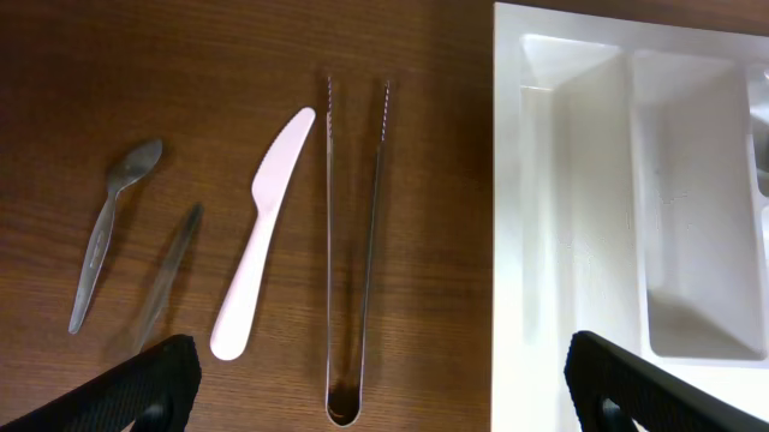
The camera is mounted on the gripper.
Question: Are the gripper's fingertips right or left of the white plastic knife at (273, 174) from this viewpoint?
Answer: Right.

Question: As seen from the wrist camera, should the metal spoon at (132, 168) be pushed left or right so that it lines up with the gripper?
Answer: Right.

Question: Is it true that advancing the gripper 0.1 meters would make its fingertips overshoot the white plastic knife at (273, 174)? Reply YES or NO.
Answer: NO.

